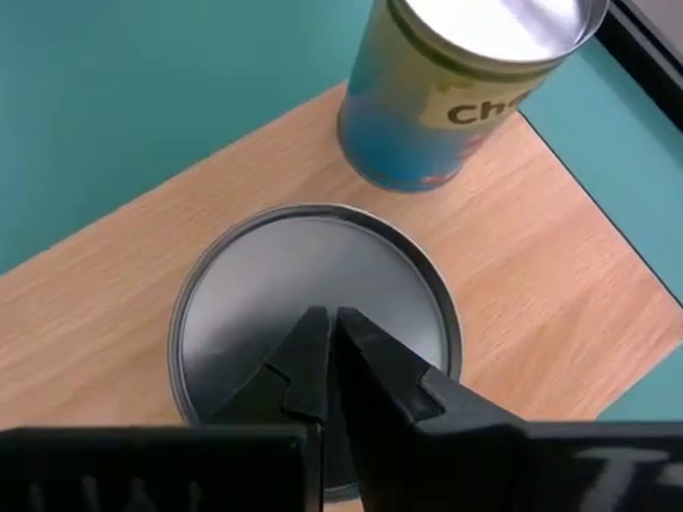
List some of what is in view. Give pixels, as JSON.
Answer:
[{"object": "silver-topped can", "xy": [315, 263]}]

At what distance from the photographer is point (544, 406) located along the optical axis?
211 mm

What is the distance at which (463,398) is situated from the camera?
6.8cm

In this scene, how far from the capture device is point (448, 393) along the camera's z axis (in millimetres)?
70

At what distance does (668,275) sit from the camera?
0.939 ft

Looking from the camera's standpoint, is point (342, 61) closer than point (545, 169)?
No

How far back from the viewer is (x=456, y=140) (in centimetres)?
17.1

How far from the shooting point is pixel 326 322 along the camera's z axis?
97 mm

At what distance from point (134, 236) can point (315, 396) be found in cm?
15.7

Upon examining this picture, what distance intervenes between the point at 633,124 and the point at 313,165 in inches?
8.61

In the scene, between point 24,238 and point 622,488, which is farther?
point 24,238

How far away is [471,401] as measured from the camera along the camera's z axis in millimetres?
67

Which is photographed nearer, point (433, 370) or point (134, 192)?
point (433, 370)

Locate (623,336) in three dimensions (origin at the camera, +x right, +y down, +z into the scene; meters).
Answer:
(0.128, 0.037, 0.224)

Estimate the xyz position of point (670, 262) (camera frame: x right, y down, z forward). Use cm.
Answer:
(19.1, 0.4, 28.9)

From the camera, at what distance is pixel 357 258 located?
13.0 cm

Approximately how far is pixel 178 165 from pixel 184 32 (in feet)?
0.282

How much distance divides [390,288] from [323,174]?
0.337 feet
